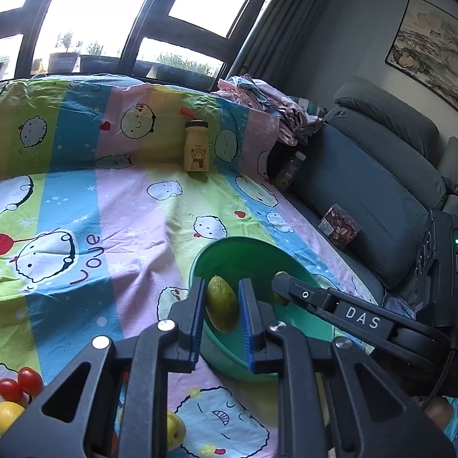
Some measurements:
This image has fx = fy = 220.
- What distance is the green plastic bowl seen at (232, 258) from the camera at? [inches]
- 12.6 in
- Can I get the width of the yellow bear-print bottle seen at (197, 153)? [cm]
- 6.0 cm
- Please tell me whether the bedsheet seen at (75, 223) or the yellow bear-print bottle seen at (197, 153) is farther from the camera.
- The yellow bear-print bottle
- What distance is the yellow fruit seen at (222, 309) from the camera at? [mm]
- 111 mm
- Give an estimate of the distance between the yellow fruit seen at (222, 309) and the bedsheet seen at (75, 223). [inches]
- 11.6 in
